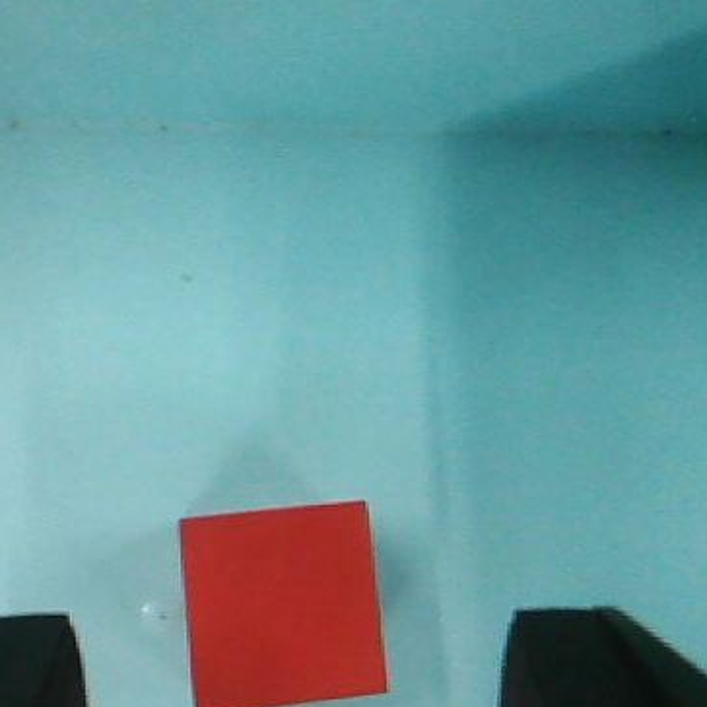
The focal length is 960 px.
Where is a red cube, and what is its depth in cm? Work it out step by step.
Location: (284, 606)
Edge pixels: (272, 508), (293, 704)
Apparent size = sqrt((293 - 272)^2 + (704 - 508)^2) = 197 px
Actual size: about 3.5 cm
Distance = focal length * actual size / apparent size = 960 * 3.5 / 197 = 17.1 cm
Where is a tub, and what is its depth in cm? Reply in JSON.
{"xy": [587, 333], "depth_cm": 23.4}
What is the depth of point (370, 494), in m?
0.222
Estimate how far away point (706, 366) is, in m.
0.237
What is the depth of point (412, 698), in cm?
21.9
